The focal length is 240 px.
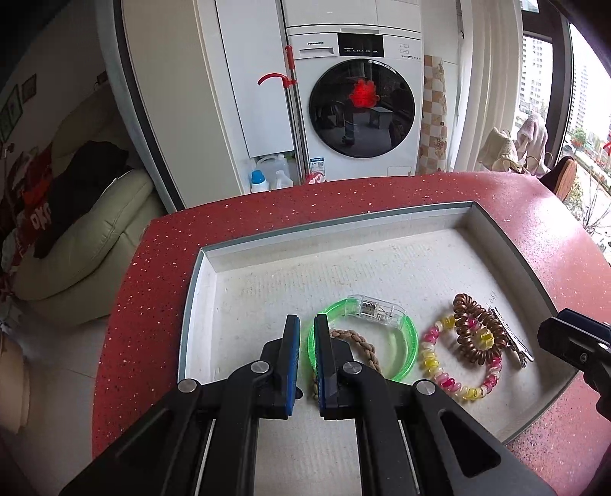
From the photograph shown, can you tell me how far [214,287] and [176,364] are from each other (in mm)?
82

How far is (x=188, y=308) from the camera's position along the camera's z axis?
0.163m

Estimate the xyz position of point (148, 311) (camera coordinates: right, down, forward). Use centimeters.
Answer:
(-17.3, 5.4, 20.8)

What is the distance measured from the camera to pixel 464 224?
22.5 centimetres

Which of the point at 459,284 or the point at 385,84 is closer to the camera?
the point at 459,284

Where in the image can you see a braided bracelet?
(359, 342)

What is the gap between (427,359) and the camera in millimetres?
140

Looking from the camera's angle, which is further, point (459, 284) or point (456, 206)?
point (456, 206)

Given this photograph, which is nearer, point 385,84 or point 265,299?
point 265,299

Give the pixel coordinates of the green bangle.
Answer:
(405,336)

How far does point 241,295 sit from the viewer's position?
204mm

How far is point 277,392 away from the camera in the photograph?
73 millimetres

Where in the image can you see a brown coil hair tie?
[477,336]

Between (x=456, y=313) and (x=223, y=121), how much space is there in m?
0.809

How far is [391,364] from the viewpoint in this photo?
0.483 ft

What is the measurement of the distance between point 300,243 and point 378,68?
0.998 meters

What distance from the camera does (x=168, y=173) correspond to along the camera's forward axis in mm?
741

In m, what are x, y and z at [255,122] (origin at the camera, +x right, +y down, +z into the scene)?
(-0.241, -0.629, 0.920)

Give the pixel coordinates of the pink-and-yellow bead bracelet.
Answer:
[451,382]

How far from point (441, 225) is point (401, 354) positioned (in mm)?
150

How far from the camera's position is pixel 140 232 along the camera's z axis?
0.689 m
